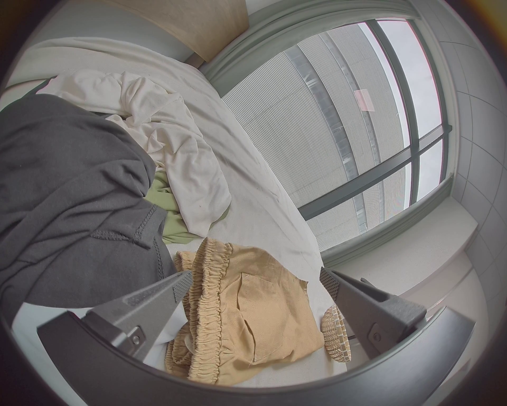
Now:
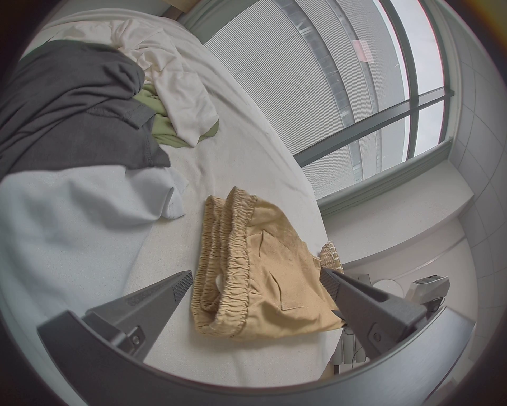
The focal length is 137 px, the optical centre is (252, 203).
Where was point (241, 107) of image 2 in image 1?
[252, 172]
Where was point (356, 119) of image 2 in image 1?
[359, 170]
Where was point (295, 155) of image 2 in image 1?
[299, 208]
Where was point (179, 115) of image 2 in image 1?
[191, 210]
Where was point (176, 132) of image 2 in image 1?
[188, 228]
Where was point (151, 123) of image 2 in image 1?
[163, 226]
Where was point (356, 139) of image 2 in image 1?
[360, 192]
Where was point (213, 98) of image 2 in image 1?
[226, 168]
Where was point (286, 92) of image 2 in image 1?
[294, 149]
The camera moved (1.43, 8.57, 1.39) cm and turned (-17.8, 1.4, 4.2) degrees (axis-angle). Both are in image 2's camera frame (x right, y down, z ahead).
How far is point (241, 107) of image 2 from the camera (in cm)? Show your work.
Same point in image 1: (252, 172)
Lens distortion: too large to triangulate
Depth ≈ 46.7 cm
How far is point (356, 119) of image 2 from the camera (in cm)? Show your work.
Same point in image 1: (359, 170)
Lens distortion: too large to triangulate
Depth ≈ 104.7 cm
